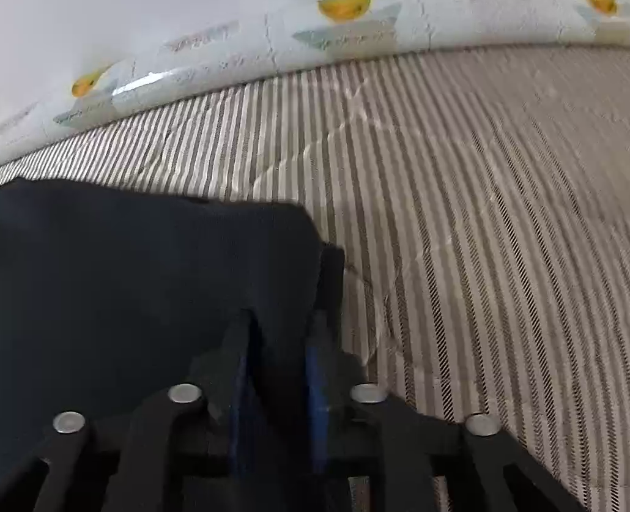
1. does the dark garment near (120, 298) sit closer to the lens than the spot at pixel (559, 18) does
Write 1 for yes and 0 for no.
1
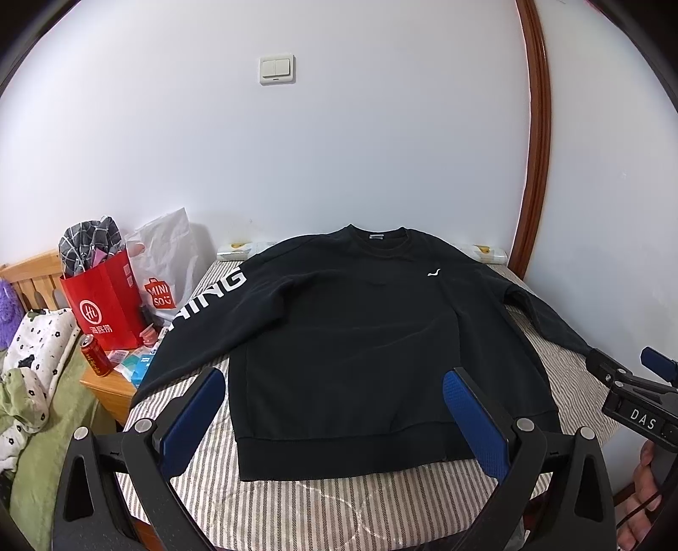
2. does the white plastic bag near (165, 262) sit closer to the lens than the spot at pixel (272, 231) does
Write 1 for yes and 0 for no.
1
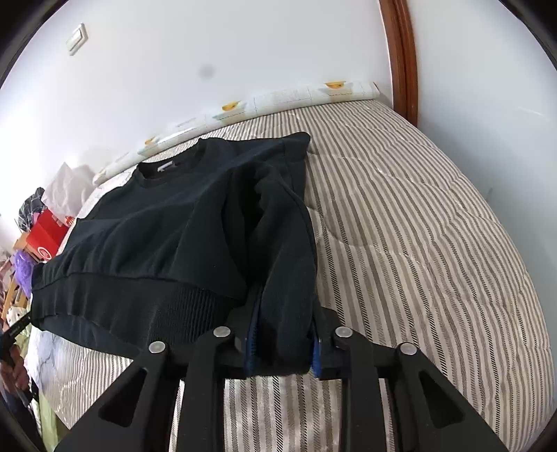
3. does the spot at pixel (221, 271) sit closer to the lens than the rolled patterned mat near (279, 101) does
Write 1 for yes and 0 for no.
1
